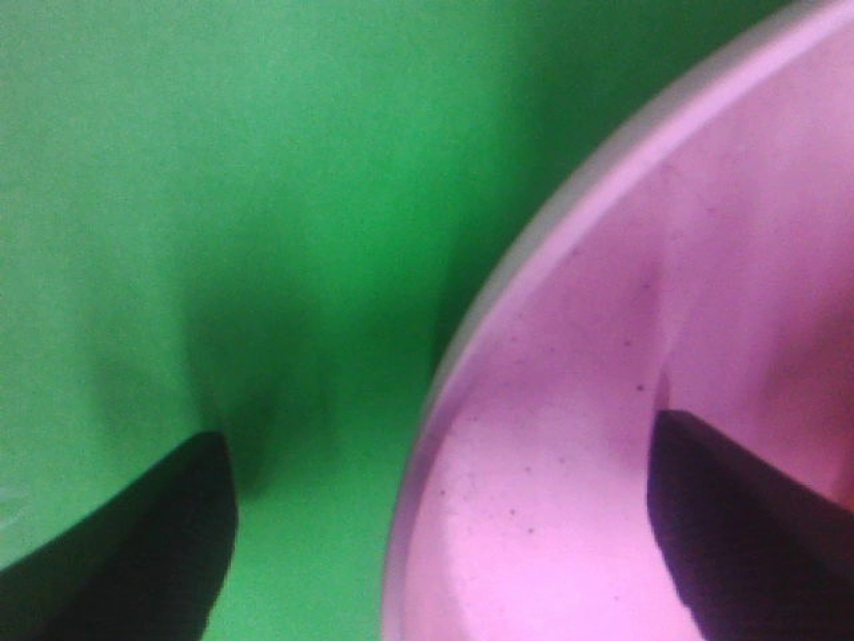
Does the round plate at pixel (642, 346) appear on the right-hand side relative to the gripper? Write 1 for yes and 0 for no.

1

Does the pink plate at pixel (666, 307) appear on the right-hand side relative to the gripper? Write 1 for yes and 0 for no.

1

